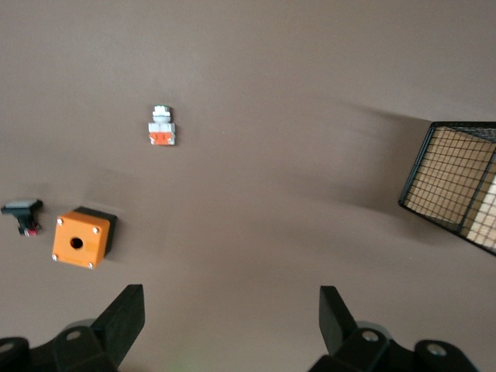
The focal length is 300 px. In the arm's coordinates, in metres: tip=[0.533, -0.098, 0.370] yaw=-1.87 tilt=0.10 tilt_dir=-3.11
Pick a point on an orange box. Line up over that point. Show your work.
Orange box: at (76, 240)
Spot straight below the gripper: (237, 185)
Gap right in the picture: about -0.271 m
Gap up in the picture: about -0.079 m
Picture right, in the arm's axes = (cos(yaw), sin(yaw)) = (cos(-1.87), sin(-1.87)) = (-0.295, -0.956)
Picture up, in the arm's axes = (-sin(yaw), cos(yaw)) = (0.956, -0.295)
Move = gap right * picture right + gap up * picture up = -0.271 * (-0.295, -0.956) + (-0.079) * (0.956, -0.295) = (0.004, 0.282) m
Goal = tip + move = (0.533, -0.098) + (0.004, 0.282) = (0.537, 0.184) m
Length of the move = sqrt(0.004^2 + 0.282^2) = 0.282 m
Lined up before moving (within 0.02 m)? 0.282 >= 0.02, so no
